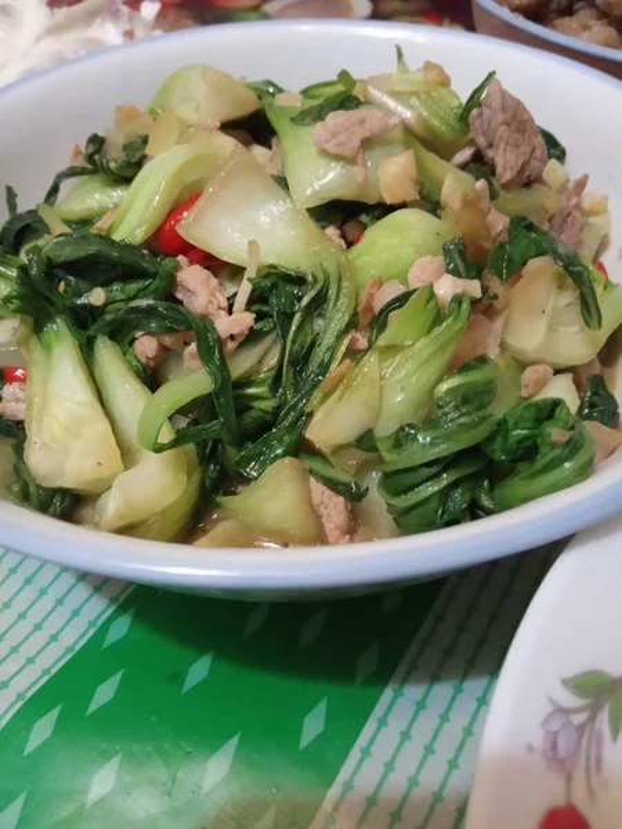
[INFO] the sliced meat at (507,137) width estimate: 2.1 cm
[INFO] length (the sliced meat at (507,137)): 3.6 cm
